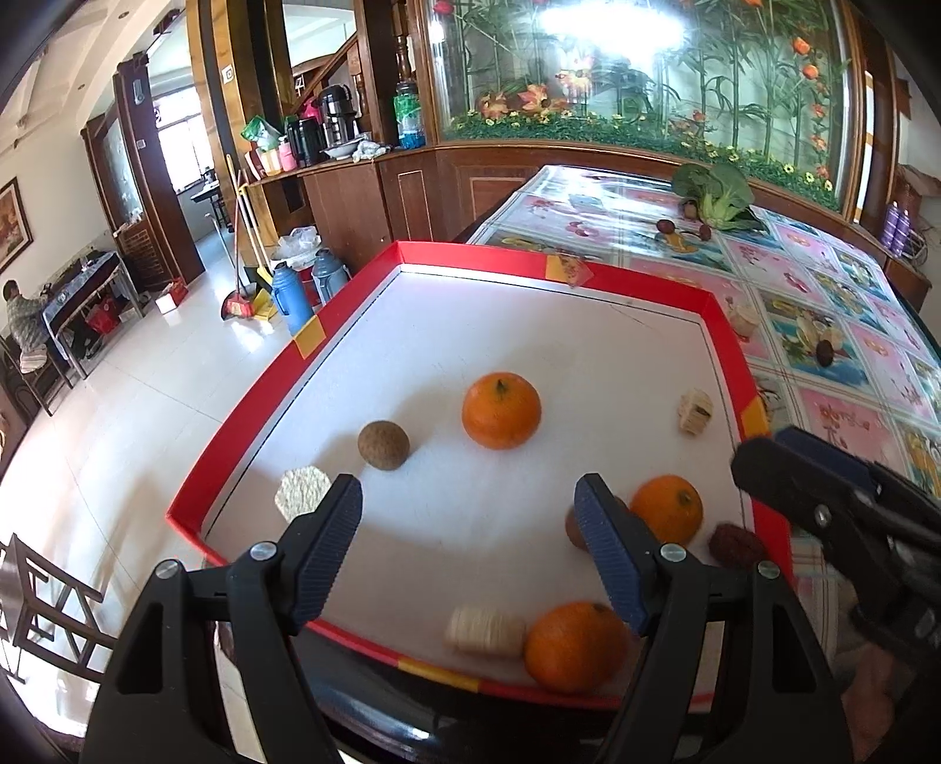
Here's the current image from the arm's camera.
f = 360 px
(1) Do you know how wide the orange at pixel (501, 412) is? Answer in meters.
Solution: That'd be about 0.034 meters.
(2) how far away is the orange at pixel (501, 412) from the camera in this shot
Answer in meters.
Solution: 0.145 meters.
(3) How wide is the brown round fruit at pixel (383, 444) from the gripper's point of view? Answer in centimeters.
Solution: Something like 2.2 centimeters.
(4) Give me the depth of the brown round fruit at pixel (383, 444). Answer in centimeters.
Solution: Looks like 14.8 centimeters.
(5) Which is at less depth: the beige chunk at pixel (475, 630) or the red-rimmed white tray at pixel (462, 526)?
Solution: the beige chunk
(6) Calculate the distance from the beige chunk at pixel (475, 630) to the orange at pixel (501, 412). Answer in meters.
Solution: Roughly 0.084 meters.
